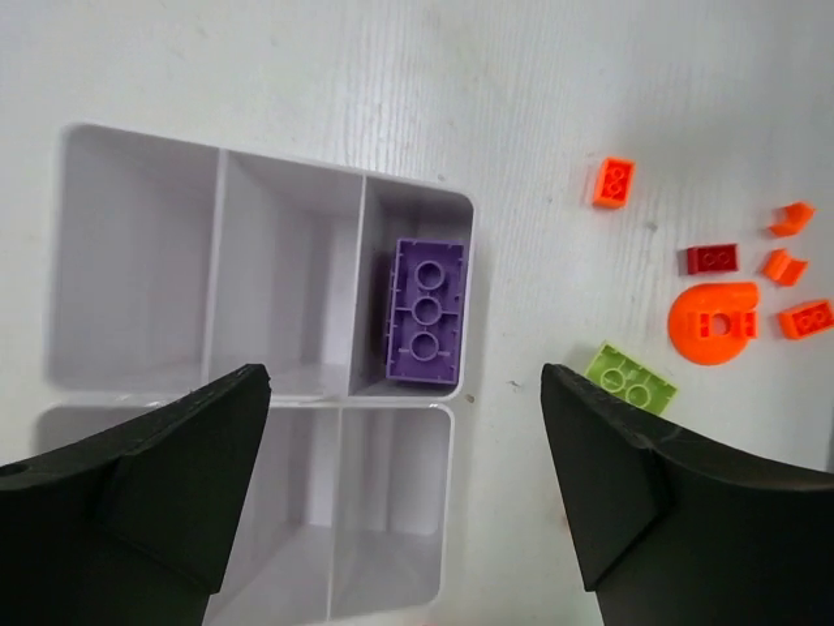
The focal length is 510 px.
> Is the organiser seen at (163, 292) on the left or right of the gripper as seen in the photo?
left
> Must the jaws be moved left so they line up with the lime green brick seen at (627, 378)? (Y/N)
N
> How far would the fingers have to move in a straight line to touch the purple brick seen at (424, 333)?
7.9 centimeters
> Project the fingertip-to-lime green brick seen at (627, 378) vector onto the approach axis: how long is it?
6.7 centimeters
> Estimate how far from the lens the organiser seen at (163, 292) is.
23.1 centimeters
